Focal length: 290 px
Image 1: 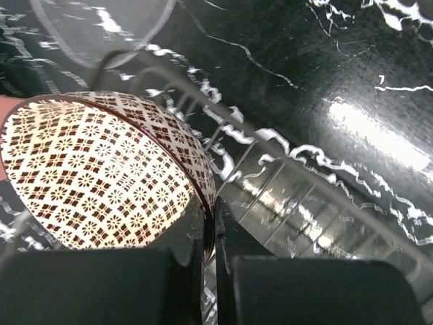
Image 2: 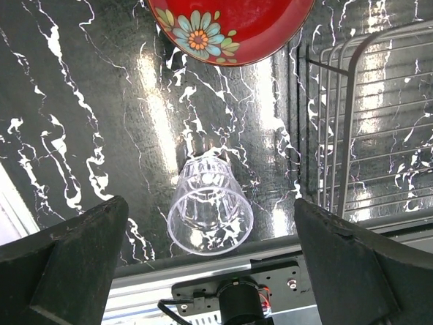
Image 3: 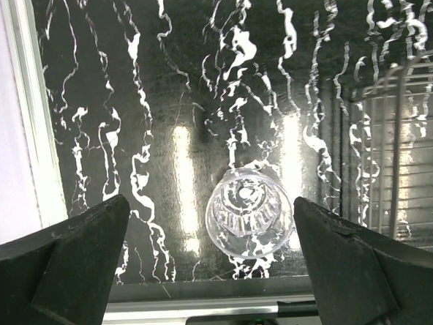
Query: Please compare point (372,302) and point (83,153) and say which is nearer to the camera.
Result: point (372,302)
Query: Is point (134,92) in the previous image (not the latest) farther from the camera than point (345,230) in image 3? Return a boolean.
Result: True
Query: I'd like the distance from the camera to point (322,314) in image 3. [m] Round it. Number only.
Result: 0.11
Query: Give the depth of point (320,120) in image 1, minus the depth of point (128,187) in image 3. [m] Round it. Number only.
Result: -0.12
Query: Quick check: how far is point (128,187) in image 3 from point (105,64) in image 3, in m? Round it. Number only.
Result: 0.15
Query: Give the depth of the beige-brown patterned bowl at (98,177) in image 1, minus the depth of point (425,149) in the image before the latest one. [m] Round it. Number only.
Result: -0.18
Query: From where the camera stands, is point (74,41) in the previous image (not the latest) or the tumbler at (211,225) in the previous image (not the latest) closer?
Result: point (74,41) in the previous image (not the latest)
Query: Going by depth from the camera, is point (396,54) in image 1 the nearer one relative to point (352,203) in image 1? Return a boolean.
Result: True
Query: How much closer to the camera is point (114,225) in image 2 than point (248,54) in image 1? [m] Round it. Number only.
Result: 0.12
